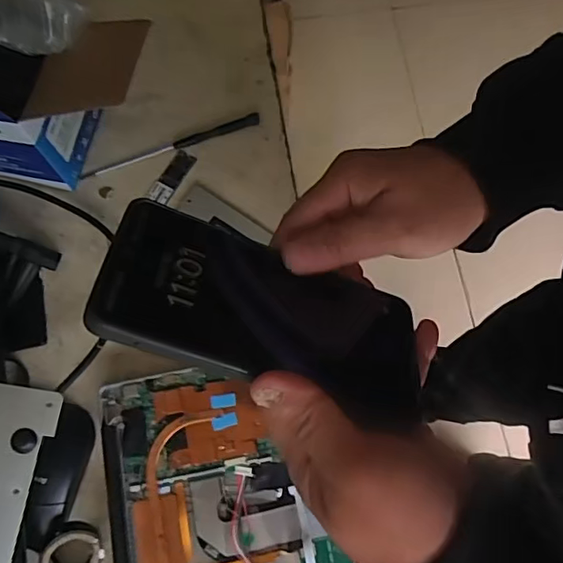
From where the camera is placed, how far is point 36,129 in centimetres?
40.7

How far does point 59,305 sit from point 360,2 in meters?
1.379

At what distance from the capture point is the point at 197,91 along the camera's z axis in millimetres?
543

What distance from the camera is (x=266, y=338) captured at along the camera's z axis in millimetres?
239

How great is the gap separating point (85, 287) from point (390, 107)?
1.380 meters

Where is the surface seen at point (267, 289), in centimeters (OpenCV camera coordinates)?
(-0.7, 0.4, 26.3)

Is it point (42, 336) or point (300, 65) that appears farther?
point (300, 65)

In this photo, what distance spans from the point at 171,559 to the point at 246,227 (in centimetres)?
29.0

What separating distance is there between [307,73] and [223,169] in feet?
3.891

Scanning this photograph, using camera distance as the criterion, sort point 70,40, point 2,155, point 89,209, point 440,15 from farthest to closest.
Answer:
point 440,15, point 89,209, point 2,155, point 70,40

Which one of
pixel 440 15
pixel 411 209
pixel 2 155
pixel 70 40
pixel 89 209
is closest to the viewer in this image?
pixel 411 209

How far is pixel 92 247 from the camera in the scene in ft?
1.606

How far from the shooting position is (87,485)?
42.3 centimetres

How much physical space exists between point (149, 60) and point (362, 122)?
3.927 ft

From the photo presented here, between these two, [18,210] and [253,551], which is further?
[18,210]

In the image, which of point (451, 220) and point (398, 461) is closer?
point (398, 461)

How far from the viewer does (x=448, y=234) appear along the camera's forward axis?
0.250m

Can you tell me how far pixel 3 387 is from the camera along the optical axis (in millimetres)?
382

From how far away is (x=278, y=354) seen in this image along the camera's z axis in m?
0.235

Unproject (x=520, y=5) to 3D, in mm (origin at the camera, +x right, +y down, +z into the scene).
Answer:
(704, -812, 1526)

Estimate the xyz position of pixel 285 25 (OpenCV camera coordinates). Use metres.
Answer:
(0.006, -0.440, 0.892)

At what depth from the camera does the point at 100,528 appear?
1.369 feet

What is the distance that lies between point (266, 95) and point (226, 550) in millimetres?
430
